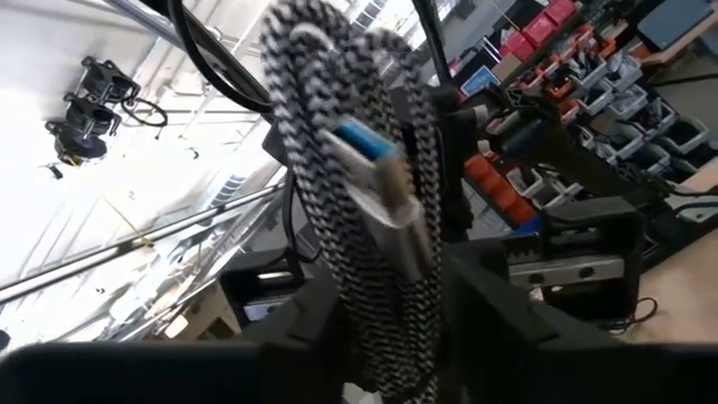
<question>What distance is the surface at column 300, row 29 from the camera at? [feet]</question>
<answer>Its depth is about 0.2 ft.</answer>
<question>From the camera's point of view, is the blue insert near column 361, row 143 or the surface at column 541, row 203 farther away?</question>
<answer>The surface at column 541, row 203 is farther.</answer>
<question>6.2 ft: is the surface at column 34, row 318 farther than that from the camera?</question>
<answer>yes</answer>
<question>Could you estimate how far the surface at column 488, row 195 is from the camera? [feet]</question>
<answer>Close to 8.9 ft.</answer>
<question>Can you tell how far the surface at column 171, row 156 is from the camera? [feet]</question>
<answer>Approximately 12.0 ft.</answer>
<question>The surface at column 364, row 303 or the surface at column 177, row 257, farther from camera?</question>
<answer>The surface at column 177, row 257 is more distant.</answer>
